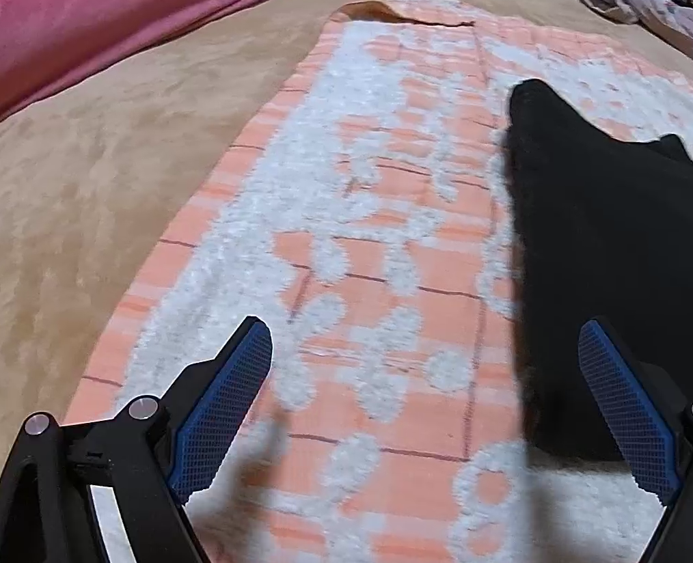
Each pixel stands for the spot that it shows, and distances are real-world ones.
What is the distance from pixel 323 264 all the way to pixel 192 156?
0.109m

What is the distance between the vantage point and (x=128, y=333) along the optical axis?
6.49 inches

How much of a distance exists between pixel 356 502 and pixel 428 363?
0.210 ft

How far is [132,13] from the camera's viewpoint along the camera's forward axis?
0.303 metres

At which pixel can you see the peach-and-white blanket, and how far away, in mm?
[369,201], 216 mm

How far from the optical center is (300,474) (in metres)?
0.139

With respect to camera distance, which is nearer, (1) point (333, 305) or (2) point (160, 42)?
(1) point (333, 305)

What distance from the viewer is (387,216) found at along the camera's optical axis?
8.31 inches

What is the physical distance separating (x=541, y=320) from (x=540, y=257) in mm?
36

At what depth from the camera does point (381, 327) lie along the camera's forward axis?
0.576 ft

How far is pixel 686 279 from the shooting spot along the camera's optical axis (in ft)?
0.542

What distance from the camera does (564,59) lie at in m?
0.377

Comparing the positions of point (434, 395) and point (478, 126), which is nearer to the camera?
point (434, 395)

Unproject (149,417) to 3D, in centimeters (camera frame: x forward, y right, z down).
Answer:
(7.8, -4.2, 2.9)

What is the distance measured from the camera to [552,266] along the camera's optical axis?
17.6 centimetres

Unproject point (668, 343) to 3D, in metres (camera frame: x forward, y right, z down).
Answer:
(0.146, 0.140, 0.034)

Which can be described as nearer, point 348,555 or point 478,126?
point 348,555

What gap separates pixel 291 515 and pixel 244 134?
207 mm
